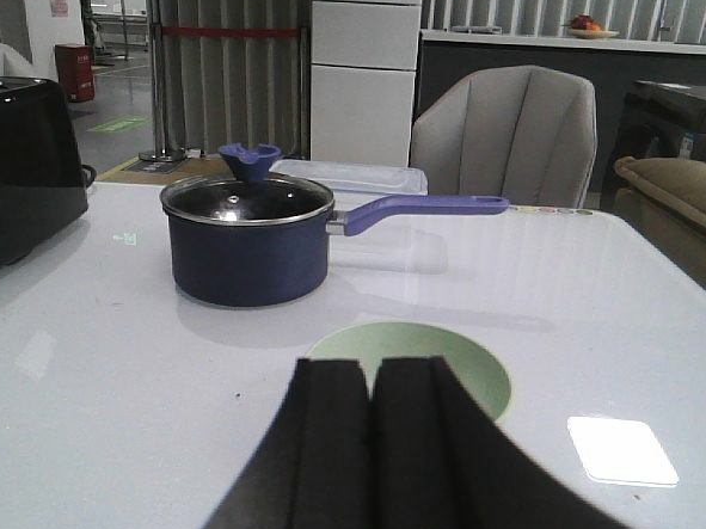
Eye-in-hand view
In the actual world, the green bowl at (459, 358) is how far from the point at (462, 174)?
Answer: 126.0cm
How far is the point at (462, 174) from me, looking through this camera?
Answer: 162.2cm
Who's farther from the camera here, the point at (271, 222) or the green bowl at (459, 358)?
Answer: the point at (271, 222)
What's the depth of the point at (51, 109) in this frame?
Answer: 67.0cm
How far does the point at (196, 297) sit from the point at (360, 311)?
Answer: 16.1cm
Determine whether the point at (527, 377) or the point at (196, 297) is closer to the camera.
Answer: the point at (527, 377)
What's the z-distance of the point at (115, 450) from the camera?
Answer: 38.6cm
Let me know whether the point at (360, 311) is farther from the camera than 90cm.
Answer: no
